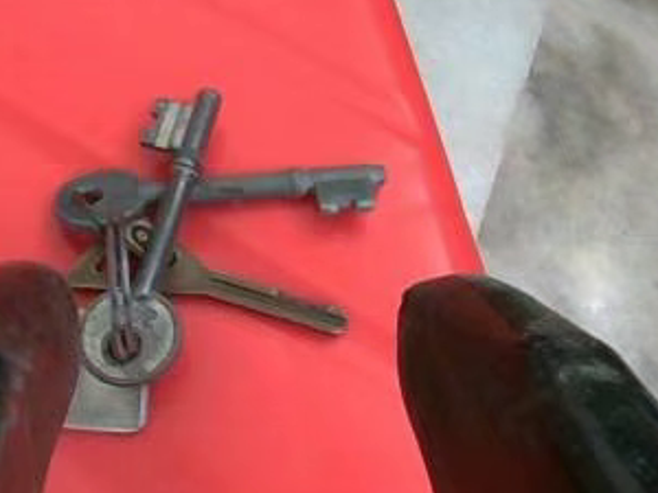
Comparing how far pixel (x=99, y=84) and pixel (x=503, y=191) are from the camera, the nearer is pixel (x=99, y=84).
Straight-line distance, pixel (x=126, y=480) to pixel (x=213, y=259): 48 mm.
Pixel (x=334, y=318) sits 174 mm from the camera.
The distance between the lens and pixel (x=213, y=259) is 181 mm.
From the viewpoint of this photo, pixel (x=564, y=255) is 675 mm away.
